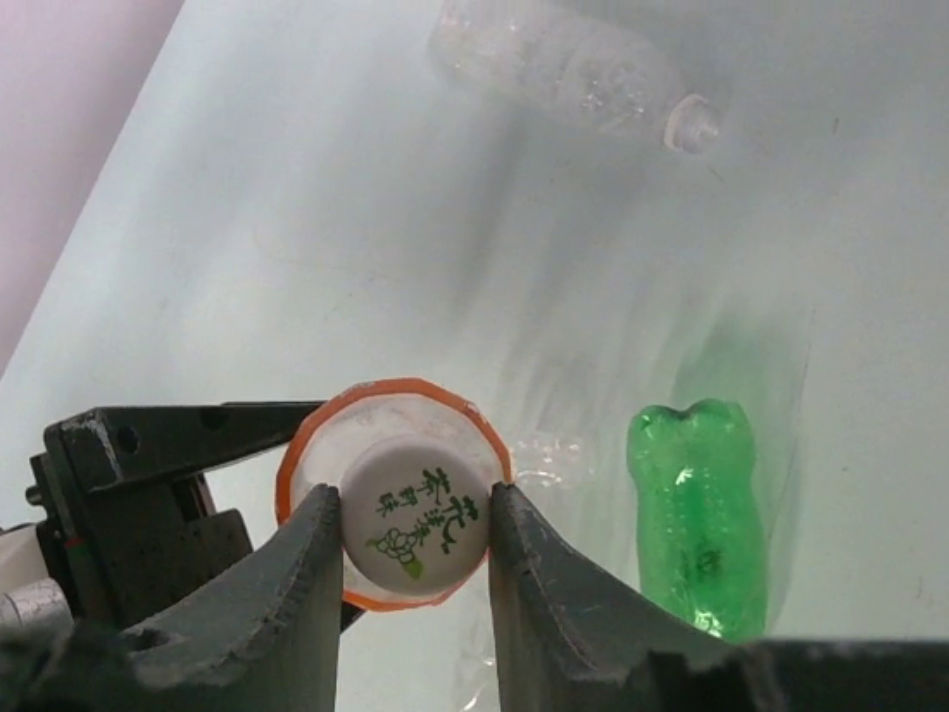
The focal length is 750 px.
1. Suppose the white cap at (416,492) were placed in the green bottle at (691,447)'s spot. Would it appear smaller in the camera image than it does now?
yes
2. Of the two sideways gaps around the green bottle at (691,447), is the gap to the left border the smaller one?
no
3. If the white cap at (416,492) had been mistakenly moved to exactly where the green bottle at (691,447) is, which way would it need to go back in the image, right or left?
left
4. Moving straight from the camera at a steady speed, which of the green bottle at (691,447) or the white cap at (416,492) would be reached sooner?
the white cap
